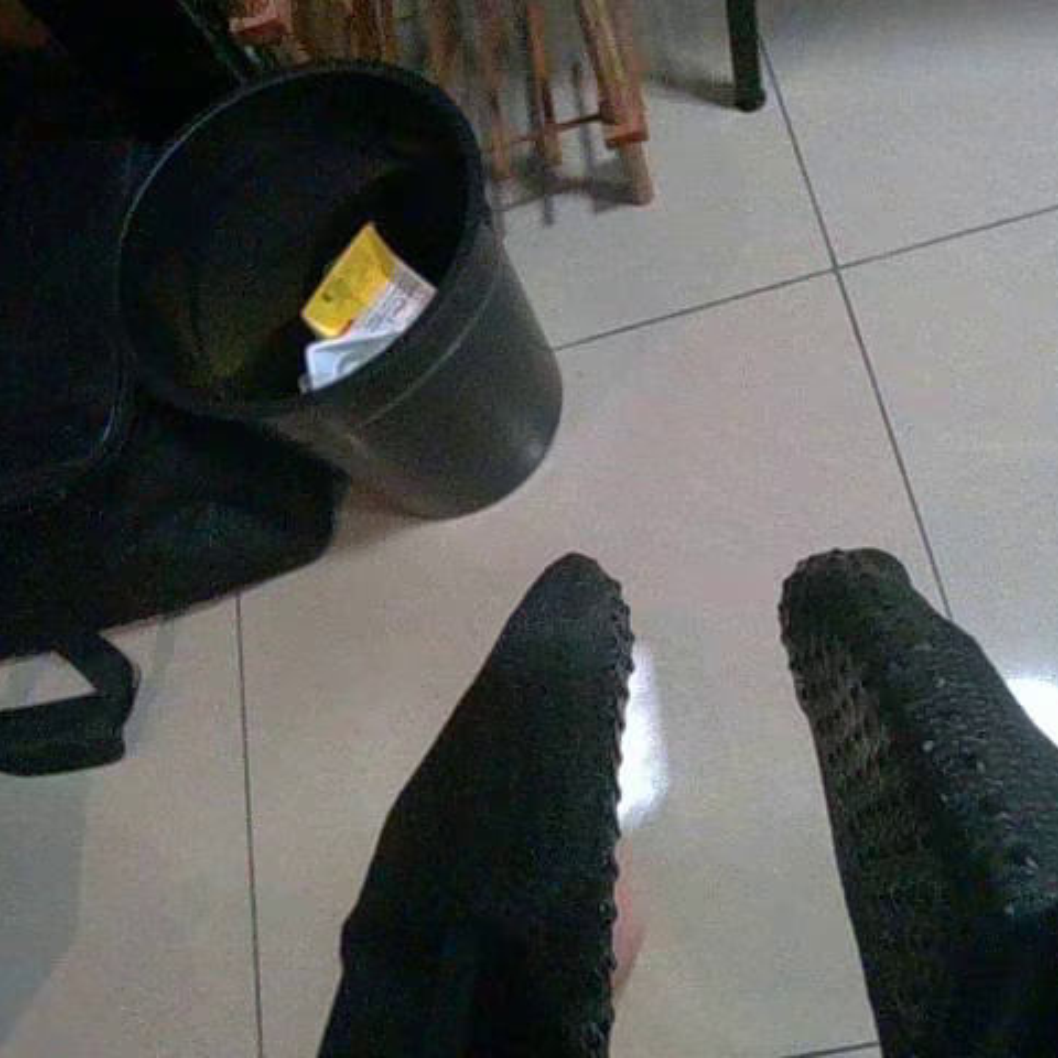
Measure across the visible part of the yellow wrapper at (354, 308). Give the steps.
Actual size ≈ 10.3 cm
Edges: (305, 358), (402, 261)
Apparent size = √((402 - 305)² + (358 - 261)²) = 137 px
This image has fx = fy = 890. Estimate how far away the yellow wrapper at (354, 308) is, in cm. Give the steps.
Distance = focal length · actual size / apparent size = 890 · 10.3 / 137 = 66.9 cm
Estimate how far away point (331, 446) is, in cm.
56.5
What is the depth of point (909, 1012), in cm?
6.5
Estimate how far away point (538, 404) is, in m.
0.699
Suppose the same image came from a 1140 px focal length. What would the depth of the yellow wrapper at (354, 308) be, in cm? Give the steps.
Distance = focal length · actual size / apparent size = 1140 · 10.3 / 137 = 85.7 cm
